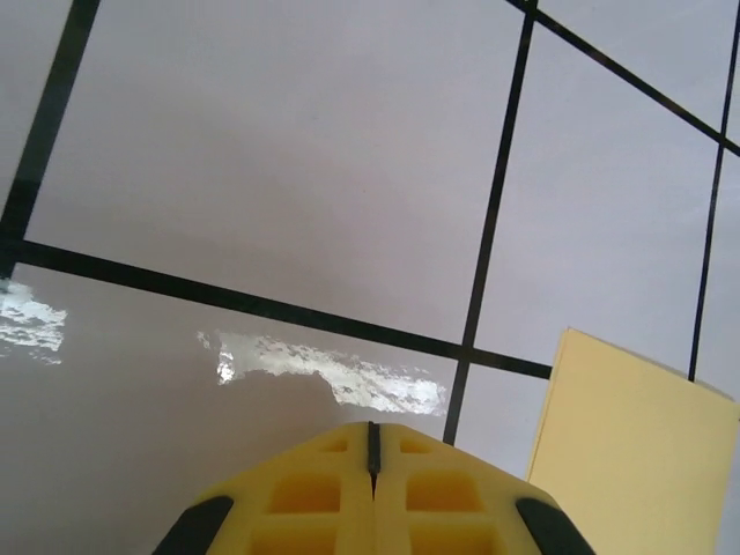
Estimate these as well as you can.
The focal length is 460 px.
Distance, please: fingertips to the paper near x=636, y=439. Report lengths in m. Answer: Around 0.103m to the paper near x=636, y=439.
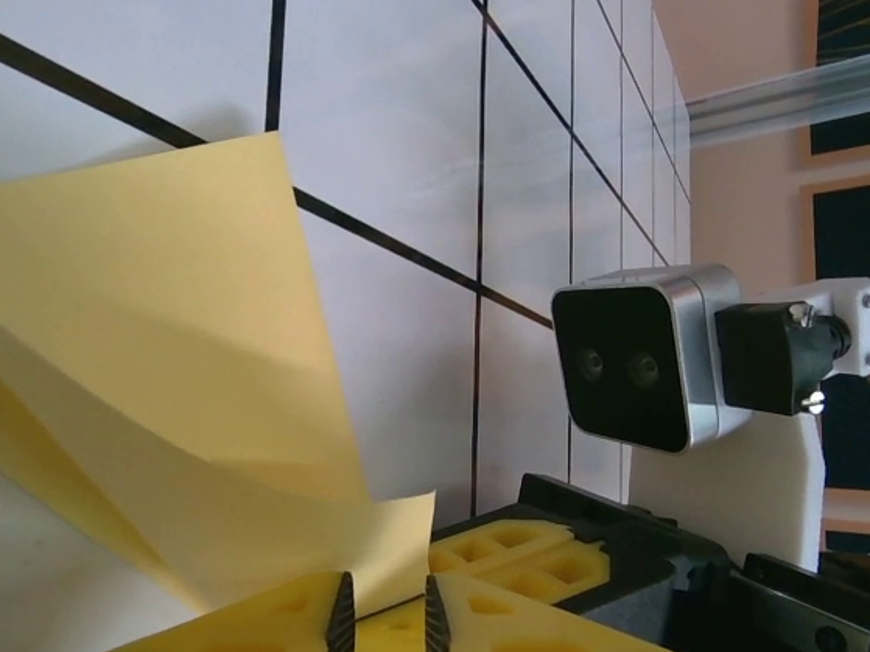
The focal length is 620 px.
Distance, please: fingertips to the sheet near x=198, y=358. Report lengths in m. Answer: Around 0.054m to the sheet near x=198, y=358.
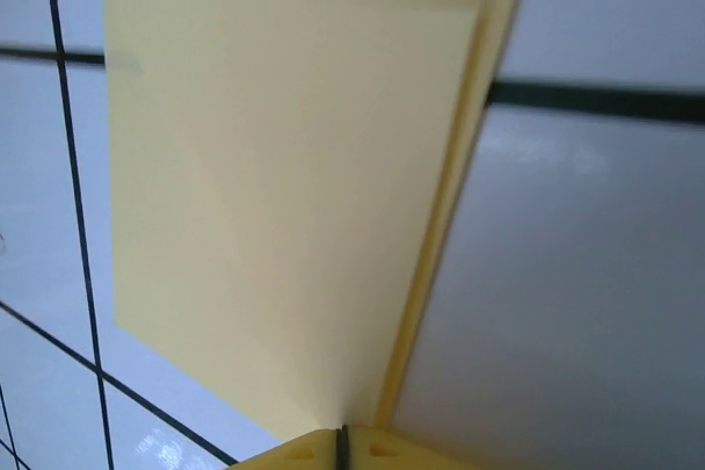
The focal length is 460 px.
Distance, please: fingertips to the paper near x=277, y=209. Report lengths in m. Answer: Around 0.051m to the paper near x=277, y=209.
